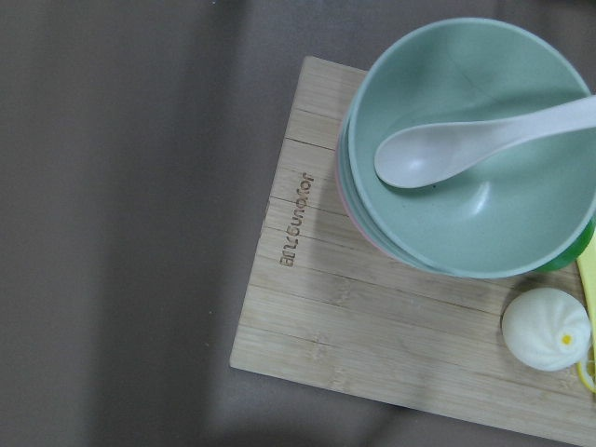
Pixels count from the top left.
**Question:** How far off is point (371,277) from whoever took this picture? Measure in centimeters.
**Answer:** ~32.3cm.

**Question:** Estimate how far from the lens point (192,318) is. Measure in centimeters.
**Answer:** ~33.4cm.

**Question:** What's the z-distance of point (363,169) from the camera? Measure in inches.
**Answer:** ~9.8in.

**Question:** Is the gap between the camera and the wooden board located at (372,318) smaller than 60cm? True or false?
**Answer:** True.

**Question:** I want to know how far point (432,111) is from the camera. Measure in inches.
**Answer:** ~10.5in.

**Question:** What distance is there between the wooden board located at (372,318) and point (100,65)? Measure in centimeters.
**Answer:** ~28.2cm.

